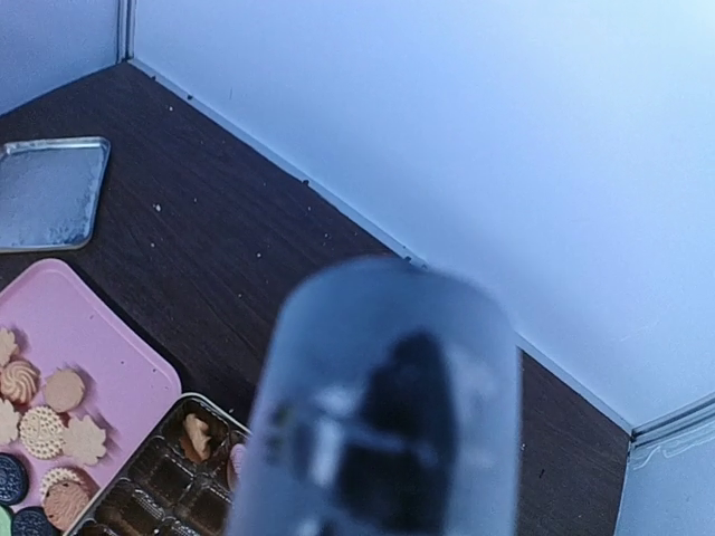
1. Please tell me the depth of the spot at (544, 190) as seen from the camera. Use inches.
~15.0 inches
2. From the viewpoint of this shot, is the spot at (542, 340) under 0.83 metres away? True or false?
true
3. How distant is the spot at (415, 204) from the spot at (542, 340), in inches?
~10.5 inches
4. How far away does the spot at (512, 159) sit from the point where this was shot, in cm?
~38.1 centimetres
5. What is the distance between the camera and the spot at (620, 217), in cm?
~34.9 centimetres
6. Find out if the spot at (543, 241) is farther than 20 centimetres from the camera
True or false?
true
